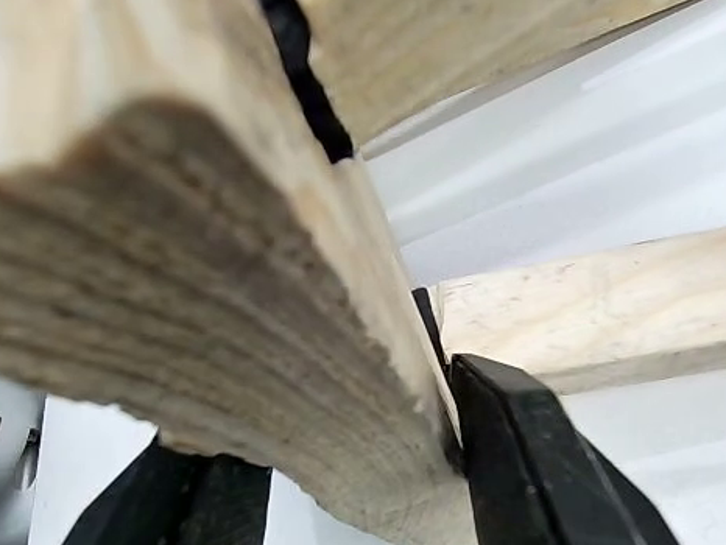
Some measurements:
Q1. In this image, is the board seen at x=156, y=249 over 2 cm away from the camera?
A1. Yes.

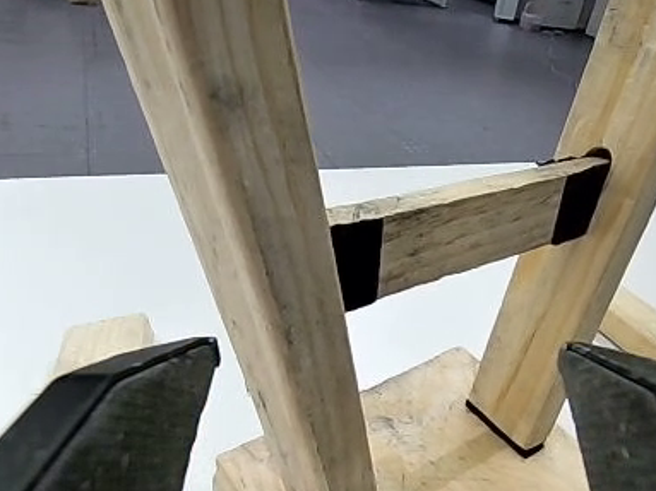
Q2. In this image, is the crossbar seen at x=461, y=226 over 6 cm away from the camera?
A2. Yes.

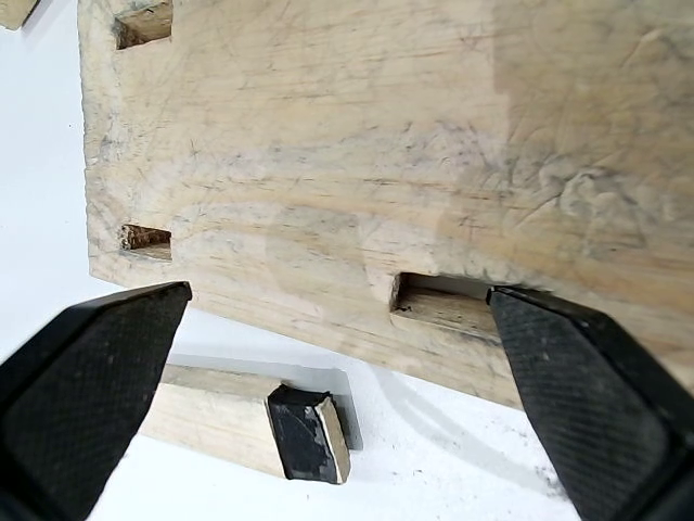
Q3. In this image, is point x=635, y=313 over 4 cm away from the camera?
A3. Yes.

